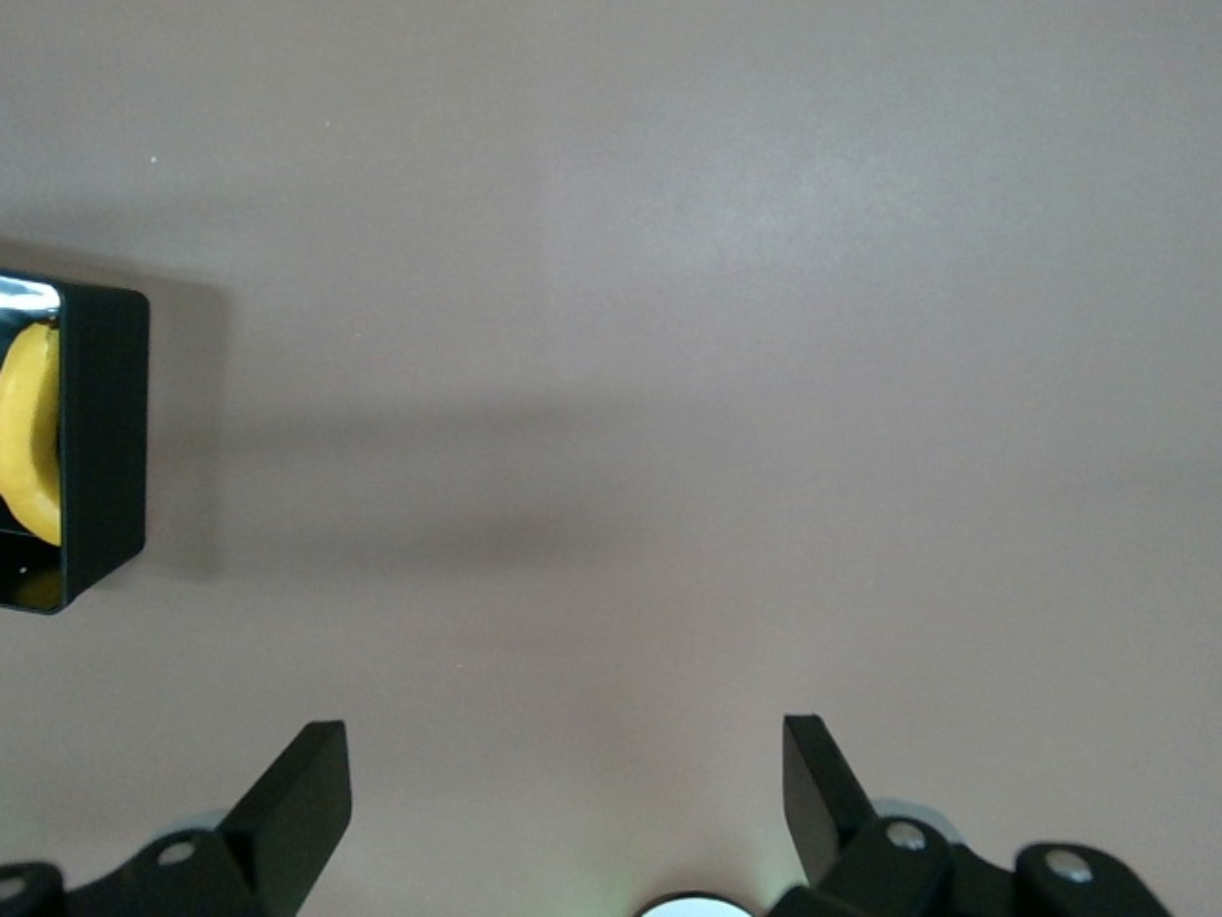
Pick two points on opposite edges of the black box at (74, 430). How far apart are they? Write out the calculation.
Actual size ≈ 22.9 cm
Endpoints: (74, 283), (74, 598)
Apparent size = 598 - 283 = 315 px
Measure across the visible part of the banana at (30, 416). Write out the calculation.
Actual size ≈ 14.9 cm
Endpoints: (30, 325), (30, 530)
Apparent size = 530 - 325 = 205 px
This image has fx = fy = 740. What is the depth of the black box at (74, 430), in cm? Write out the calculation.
Depth = focal length * actual size / apparent size = 740 * 22.9 / 315 = 53.8 cm
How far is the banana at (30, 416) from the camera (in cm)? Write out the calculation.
Depth = focal length * actual size / apparent size = 740 * 14.9 / 205 = 53.8 cm
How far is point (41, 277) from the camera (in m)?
0.487
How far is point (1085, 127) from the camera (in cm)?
52.2
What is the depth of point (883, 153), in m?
0.532
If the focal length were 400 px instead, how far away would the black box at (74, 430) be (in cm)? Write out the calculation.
Depth = focal length * actual size / apparent size = 400 * 22.9 / 315 = 29.1 cm
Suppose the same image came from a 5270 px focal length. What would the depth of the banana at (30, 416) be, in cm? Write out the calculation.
Depth = focal length * actual size / apparent size = 5270 * 14.9 / 205 = 383.0 cm
